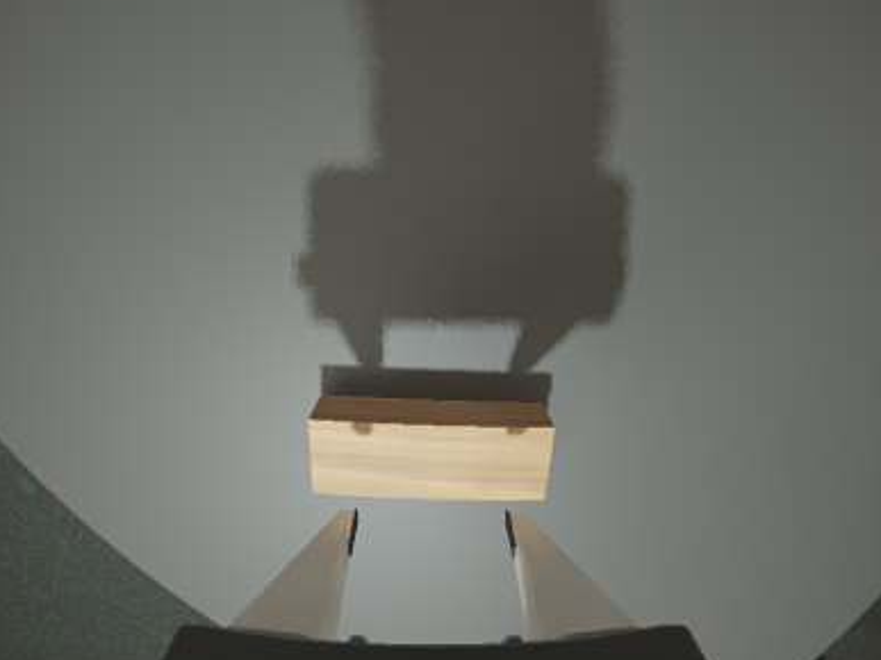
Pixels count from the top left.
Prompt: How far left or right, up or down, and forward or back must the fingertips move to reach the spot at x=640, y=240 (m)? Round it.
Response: right: 0.10, up: 0.10, forward: 0.07

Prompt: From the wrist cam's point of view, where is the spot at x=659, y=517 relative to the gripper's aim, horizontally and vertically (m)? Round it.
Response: right: 0.13, down: 0.06

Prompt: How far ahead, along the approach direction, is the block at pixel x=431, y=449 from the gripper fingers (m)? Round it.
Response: 0.04

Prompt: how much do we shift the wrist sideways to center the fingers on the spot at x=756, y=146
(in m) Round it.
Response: right: 0.16

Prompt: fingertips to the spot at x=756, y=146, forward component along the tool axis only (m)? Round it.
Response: 0.07

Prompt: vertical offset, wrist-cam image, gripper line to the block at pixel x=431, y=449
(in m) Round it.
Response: up: 0.01

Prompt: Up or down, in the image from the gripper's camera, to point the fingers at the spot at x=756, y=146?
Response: up

